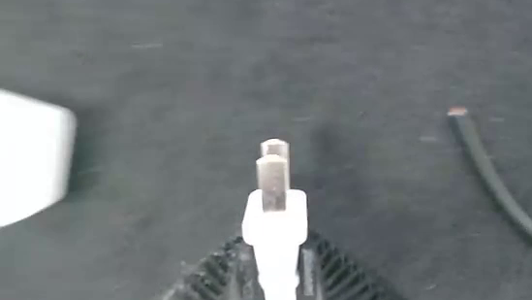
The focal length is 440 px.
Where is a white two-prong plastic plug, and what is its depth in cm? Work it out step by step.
Location: (274, 228)
Endpoints: (243, 237), (303, 243)
Size in pixels = sqrt((303 - 243)**2 + (243 - 237)**2) = 60 px
Actual size ~ 1.7 cm
Distance = focal length * actual size / size in pixels = 440 * 1.7 / 60 = 12.5 cm
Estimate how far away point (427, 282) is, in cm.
15.0
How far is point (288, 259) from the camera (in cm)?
12.1
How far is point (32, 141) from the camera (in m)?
0.120
